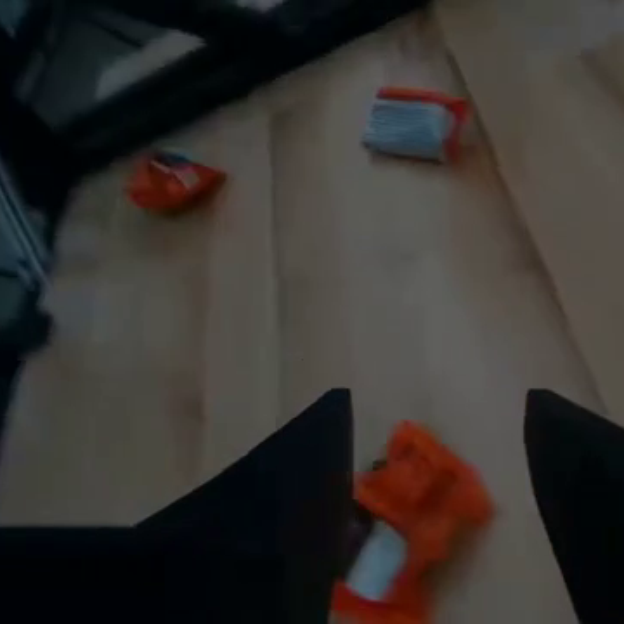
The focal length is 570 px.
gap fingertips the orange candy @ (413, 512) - 11 cm
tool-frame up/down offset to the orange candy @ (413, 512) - down: 8 cm
